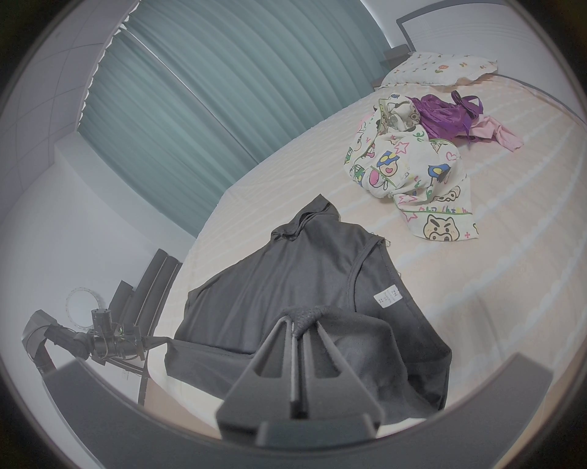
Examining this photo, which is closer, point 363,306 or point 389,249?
point 363,306

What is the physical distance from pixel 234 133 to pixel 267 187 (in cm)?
110.2

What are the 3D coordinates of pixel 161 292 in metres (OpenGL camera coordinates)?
(-1.639, -0.723, -1.544)

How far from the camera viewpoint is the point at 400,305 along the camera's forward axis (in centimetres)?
15.6

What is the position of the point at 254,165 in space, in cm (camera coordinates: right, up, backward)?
(-41.6, 73.3, -158.5)

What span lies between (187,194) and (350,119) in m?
2.041

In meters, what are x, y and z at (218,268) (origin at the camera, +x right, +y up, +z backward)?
(-0.248, -0.114, -0.488)

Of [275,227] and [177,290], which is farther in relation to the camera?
[177,290]

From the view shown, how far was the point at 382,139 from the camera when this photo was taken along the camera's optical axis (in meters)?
0.244

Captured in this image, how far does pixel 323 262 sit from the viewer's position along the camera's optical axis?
10.38 inches

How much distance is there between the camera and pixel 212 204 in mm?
1947

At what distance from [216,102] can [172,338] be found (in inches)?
68.44

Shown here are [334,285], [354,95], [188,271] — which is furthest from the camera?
[354,95]

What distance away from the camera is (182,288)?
23.88 inches

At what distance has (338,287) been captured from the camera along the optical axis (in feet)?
0.714

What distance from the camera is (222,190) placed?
5.925 feet

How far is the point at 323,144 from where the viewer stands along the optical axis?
2.065 ft

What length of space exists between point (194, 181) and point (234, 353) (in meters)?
2.028

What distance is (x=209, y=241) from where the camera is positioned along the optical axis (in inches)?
29.54

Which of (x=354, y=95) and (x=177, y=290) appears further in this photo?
(x=354, y=95)

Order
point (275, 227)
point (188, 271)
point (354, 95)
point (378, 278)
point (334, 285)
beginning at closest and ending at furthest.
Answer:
point (378, 278) < point (334, 285) < point (275, 227) < point (188, 271) < point (354, 95)

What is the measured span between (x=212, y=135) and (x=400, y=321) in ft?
6.134

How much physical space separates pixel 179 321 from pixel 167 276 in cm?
180.4
